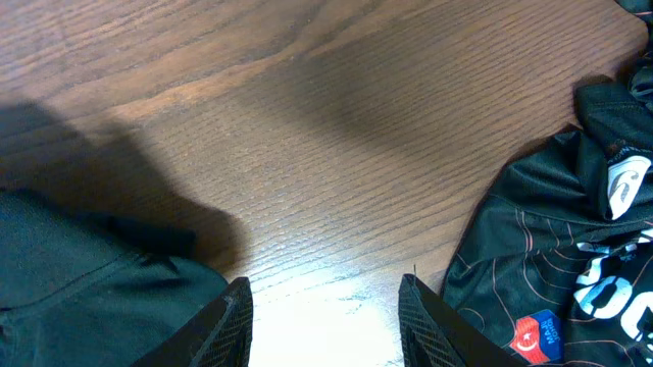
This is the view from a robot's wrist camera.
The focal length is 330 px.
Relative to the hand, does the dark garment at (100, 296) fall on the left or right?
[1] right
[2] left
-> 2
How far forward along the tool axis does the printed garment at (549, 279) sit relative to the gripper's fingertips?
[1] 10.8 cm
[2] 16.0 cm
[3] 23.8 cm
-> 1
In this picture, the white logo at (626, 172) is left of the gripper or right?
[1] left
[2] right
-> 2
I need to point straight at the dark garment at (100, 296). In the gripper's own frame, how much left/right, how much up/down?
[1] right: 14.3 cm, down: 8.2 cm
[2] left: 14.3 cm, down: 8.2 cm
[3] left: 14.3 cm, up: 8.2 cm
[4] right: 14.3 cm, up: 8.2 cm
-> 2
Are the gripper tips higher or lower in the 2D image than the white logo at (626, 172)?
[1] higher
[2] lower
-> 2
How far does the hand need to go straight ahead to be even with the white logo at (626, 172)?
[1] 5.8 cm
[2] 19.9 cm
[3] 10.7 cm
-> 3
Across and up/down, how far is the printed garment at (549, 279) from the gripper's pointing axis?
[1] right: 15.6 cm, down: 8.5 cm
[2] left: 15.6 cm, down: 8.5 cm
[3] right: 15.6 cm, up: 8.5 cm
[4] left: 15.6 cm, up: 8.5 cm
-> 1
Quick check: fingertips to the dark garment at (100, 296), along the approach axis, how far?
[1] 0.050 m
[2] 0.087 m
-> 2
